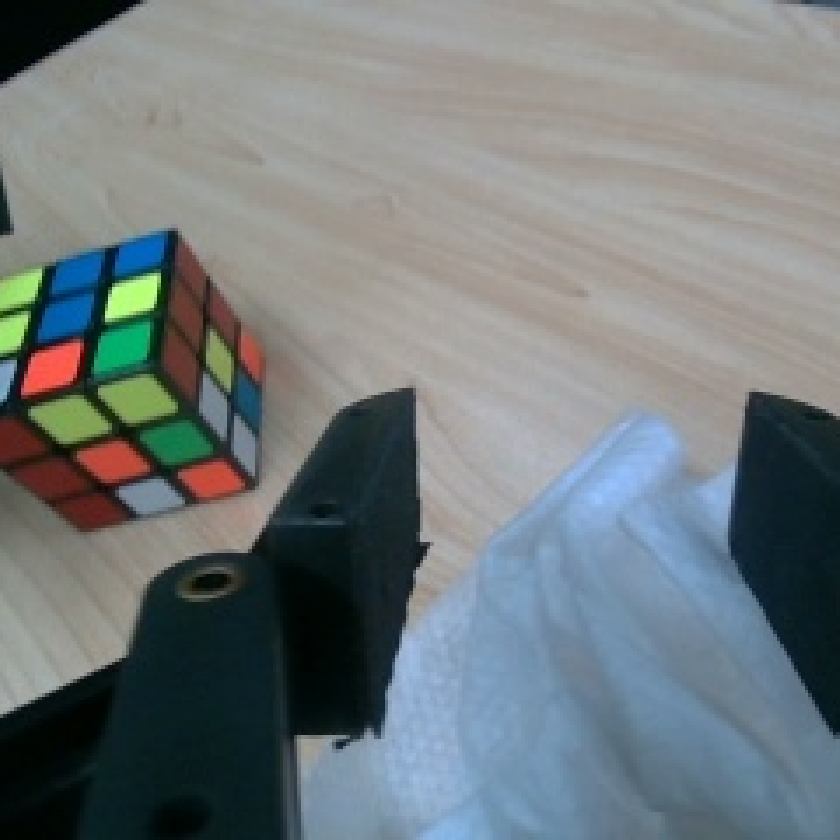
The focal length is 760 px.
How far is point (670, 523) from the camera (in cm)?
17.3
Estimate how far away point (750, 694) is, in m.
0.141
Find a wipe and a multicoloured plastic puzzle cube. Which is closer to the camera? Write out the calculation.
Wipe: at (603, 715), depth ≈ 14.7 cm
Multicoloured plastic puzzle cube: at (110, 393), depth ≈ 18.4 cm
Comparison: 14.7 < 18.4
Answer: wipe
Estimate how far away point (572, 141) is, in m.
0.299
